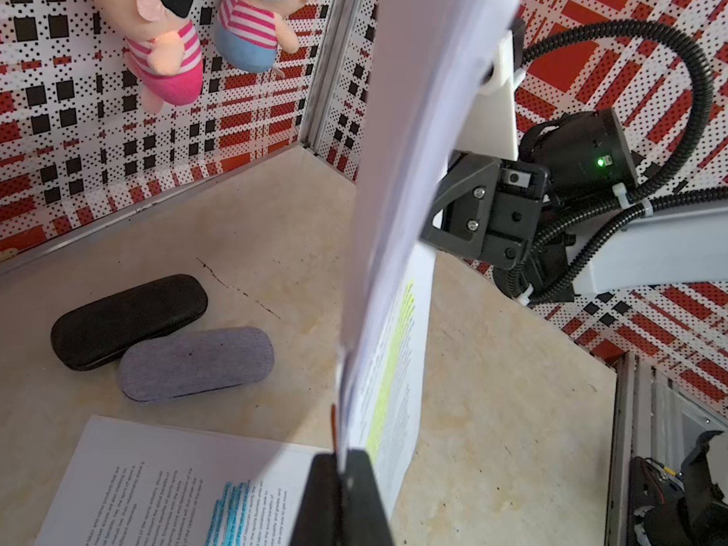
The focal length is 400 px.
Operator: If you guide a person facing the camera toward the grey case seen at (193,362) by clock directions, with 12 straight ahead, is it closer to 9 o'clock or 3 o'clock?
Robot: 3 o'clock
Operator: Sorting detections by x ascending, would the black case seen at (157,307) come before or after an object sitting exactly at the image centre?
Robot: Before
